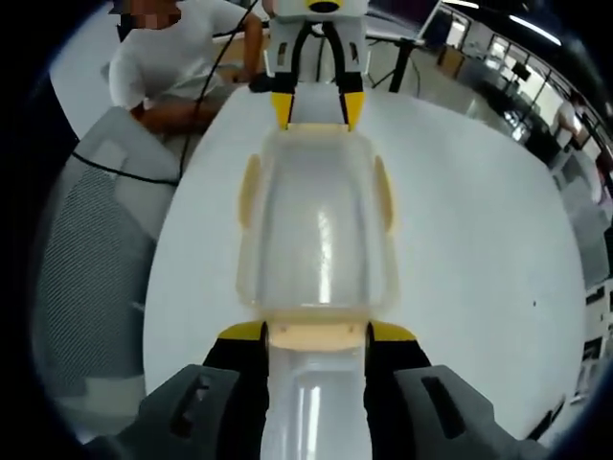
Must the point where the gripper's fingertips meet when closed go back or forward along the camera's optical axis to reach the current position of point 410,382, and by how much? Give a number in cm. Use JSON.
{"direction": "back", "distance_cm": 7.9}

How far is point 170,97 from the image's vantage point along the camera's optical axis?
439 mm

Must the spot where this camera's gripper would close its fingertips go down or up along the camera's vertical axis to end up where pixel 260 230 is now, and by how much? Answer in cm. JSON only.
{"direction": "up", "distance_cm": 5.9}

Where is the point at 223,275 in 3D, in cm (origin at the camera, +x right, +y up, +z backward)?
(-9.5, -4.3, -19.5)

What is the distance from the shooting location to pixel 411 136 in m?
0.30

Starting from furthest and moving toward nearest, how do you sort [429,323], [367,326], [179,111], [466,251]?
[179,111] > [466,251] > [429,323] > [367,326]

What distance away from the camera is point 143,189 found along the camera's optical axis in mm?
199

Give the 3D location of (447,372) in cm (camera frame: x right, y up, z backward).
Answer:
(4.8, -5.0, -4.9)

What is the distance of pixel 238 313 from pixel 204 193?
161 mm

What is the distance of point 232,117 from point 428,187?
354 millimetres

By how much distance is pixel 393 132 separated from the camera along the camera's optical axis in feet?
0.98

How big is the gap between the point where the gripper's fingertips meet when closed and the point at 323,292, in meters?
0.06

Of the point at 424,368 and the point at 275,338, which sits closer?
the point at 424,368

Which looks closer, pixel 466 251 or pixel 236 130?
pixel 466 251

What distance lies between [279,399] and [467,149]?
1.677 feet

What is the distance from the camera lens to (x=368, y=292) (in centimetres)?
19.0

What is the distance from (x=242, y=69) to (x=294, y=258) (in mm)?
881

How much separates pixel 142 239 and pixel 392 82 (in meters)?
0.81

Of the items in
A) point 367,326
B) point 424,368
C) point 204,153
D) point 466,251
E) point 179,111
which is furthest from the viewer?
point 179,111

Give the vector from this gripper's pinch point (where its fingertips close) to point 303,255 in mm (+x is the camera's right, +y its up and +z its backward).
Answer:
(-22, 35, -67)

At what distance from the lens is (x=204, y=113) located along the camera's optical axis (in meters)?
0.51

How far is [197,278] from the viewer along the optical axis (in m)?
0.19

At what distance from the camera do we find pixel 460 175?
10.53 inches

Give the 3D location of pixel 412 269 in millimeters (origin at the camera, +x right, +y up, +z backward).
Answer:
(107, -39, -201)

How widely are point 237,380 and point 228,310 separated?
0.470 feet

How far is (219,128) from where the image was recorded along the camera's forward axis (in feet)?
0.97
